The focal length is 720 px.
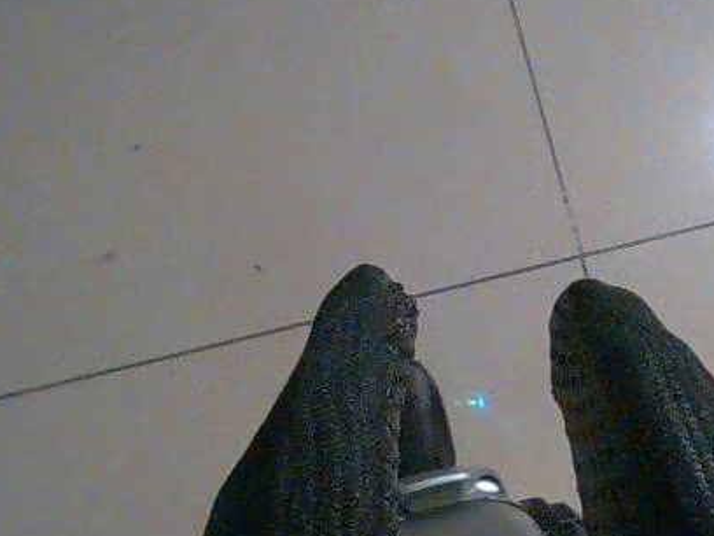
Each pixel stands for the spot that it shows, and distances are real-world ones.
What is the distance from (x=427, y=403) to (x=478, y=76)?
11.41 inches

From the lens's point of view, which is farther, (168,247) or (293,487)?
(168,247)

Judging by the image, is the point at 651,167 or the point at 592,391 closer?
the point at 592,391

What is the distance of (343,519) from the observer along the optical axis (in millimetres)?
63

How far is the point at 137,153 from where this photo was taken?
0.628 metres

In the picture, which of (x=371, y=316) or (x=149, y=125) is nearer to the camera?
(x=371, y=316)

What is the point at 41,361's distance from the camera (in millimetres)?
620

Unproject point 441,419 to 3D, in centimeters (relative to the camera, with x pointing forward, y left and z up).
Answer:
(56.6, -6.9, -12.3)

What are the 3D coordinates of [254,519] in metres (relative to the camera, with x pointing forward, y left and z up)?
(0.063, 0.009, -0.022)

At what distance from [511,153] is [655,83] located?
0.479 feet

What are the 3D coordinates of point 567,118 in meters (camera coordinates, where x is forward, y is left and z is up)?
(0.610, -0.188, 0.133)

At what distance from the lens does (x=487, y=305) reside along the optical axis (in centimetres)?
60.0

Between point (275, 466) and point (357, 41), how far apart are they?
60.2cm

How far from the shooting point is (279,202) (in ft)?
2.022

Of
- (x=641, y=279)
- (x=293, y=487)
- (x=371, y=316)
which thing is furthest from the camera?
(x=641, y=279)

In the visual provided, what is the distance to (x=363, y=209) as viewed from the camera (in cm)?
61.3

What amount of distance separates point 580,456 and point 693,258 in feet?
1.884

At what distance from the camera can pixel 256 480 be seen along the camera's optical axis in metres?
0.066

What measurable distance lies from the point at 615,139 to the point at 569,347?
1.865 feet

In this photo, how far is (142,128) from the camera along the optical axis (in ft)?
2.067

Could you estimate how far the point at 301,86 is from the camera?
626 millimetres

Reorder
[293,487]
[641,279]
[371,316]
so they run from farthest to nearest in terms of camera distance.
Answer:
[641,279] → [371,316] → [293,487]
